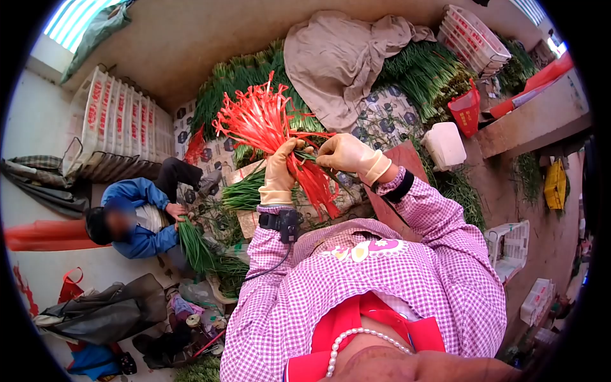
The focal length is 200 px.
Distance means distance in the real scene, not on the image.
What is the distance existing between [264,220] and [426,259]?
1.052ft

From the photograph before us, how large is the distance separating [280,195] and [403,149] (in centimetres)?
88.7

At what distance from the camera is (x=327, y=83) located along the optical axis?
1285 mm

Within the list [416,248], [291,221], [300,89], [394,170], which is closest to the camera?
[416,248]

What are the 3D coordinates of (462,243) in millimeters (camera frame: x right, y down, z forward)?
(259, 87, 238)

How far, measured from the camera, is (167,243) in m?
1.011

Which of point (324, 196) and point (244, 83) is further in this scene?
point (244, 83)

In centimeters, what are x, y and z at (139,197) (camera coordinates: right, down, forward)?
(-107.6, 4.7, 93.7)

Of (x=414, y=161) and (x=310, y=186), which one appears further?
(x=414, y=161)

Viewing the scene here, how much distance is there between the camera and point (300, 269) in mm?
284

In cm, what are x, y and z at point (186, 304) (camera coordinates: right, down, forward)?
(-99.4, 96.6, 122.7)

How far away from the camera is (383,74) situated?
1288 millimetres

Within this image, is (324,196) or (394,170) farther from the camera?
(324,196)

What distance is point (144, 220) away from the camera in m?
0.923

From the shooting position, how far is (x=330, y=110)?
4.301 feet

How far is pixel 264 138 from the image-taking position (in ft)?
1.368

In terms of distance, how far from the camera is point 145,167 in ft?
3.620

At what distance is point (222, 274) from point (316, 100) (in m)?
1.436

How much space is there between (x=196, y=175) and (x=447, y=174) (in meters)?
1.876

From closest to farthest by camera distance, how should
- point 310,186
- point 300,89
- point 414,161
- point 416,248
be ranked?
point 416,248, point 310,186, point 414,161, point 300,89

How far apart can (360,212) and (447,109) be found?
1155 millimetres

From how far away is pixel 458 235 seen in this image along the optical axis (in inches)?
10.22

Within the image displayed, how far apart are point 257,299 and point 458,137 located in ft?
4.919
